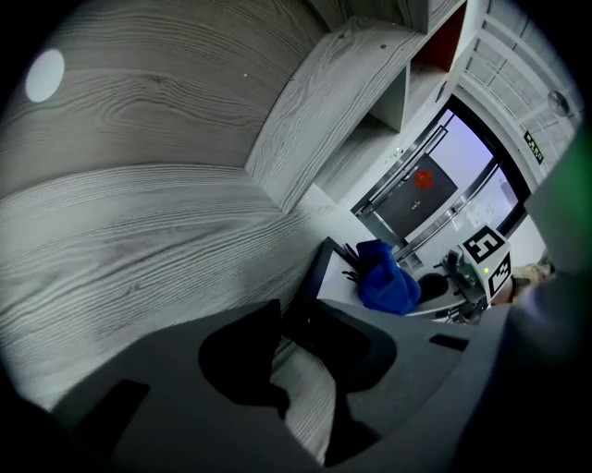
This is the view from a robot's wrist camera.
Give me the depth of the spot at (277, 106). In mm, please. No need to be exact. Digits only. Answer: 169
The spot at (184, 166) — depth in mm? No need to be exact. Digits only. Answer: 152
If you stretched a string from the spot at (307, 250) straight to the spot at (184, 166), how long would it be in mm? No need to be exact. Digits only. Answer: 208
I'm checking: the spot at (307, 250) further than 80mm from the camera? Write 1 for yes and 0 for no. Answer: 1
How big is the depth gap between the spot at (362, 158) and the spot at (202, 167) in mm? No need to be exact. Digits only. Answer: 168
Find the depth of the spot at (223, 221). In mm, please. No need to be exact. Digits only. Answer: 134
